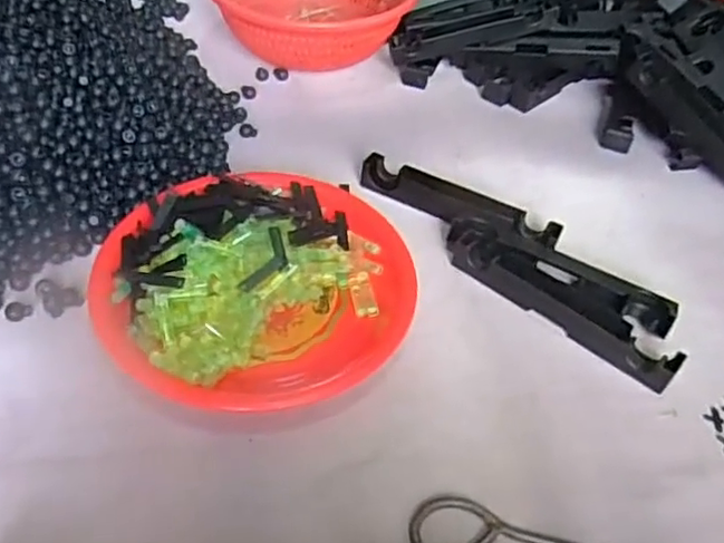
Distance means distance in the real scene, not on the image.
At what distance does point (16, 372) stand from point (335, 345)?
0.242 metres

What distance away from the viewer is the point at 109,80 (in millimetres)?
669

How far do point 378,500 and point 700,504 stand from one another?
0.218m

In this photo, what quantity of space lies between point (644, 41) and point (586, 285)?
14.74 inches

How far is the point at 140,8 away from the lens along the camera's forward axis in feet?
2.994

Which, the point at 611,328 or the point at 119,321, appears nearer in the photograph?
the point at 119,321

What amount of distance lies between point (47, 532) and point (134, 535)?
54mm

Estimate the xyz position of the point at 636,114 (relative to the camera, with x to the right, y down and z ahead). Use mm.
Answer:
(314, -181, 793)

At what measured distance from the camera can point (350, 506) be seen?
438 millimetres

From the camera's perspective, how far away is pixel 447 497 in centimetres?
45.9

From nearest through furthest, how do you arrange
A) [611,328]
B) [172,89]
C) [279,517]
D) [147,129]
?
[279,517]
[611,328]
[147,129]
[172,89]

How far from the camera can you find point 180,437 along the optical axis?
470 millimetres

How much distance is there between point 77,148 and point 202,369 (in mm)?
268

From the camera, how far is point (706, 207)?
728mm

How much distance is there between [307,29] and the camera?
2.662 feet

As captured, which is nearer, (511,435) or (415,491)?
(415,491)

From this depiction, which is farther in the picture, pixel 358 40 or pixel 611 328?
pixel 358 40

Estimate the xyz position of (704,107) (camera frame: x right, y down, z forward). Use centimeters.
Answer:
(35.5, -17.1, 72.4)

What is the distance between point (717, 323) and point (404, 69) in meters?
0.461

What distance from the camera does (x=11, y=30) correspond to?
25.12 inches

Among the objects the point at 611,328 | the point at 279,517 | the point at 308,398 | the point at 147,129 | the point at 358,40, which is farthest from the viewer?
the point at 358,40

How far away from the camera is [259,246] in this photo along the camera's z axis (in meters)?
0.575

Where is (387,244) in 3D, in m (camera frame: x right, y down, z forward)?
(0.022, -0.024, 0.603)
